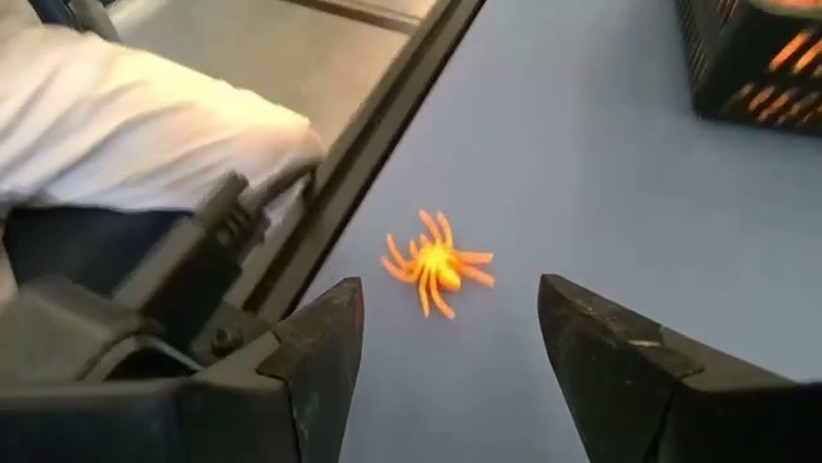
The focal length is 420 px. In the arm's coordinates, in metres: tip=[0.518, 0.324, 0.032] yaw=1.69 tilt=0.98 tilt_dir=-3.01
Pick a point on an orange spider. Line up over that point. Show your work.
Orange spider: pixel (437, 265)
Where the gripper would land: (446, 331)
Offset right in the image: about -0.002 m
Offset up in the image: about 0.021 m
Image right, in the arm's axes = (cos(yaw), sin(yaw)) = (cos(1.69), sin(1.69)) = (-0.119, 0.993)
Image up, in the arm's axes = (-sin(yaw), cos(yaw)) = (-0.993, -0.119)
Move = offset right * image right + offset up * image up = -0.002 * (-0.119, 0.993) + 0.021 * (-0.993, -0.119) = (-0.021, -0.004) m
Target = tip + move = (0.518, 0.324) + (-0.021, -0.004) = (0.497, 0.320) m
Length of the move = sqrt((-0.021)^2 + (-0.004)^2) = 0.021 m
Lined up to begin with (within 0.02 m)? 0.021 >= 0.02, so no
